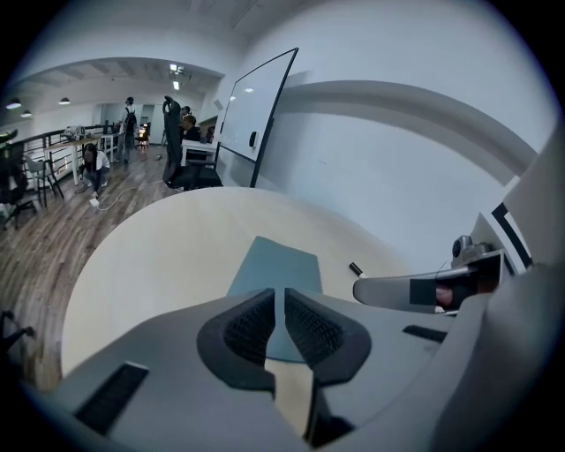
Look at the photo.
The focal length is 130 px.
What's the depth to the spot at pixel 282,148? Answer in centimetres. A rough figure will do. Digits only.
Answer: 115
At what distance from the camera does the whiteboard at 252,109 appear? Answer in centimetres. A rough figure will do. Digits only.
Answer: 90
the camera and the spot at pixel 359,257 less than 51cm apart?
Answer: yes
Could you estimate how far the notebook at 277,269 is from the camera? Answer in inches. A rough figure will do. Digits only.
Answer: 10
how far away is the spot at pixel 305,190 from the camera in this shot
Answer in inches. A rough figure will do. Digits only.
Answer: 39
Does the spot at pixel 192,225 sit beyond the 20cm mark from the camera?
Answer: yes
